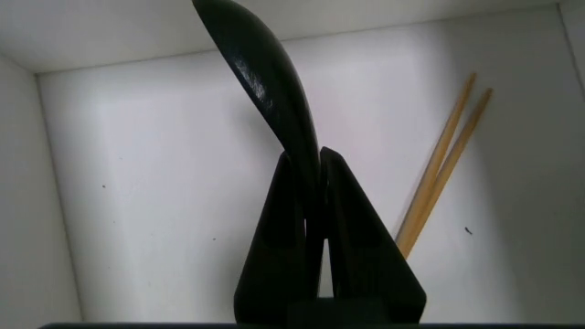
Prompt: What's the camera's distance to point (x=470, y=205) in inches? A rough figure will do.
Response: 8 inches

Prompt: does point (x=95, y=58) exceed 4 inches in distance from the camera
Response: yes

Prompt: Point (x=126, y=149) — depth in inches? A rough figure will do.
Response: 7 inches

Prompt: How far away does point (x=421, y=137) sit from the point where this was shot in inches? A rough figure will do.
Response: 8 inches

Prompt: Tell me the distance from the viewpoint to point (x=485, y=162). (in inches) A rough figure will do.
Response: 8 inches

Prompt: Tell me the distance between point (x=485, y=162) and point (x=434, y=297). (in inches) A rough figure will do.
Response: 4 inches

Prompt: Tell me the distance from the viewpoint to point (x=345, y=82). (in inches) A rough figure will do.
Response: 8 inches

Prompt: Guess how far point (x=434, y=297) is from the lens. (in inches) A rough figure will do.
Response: 8 inches

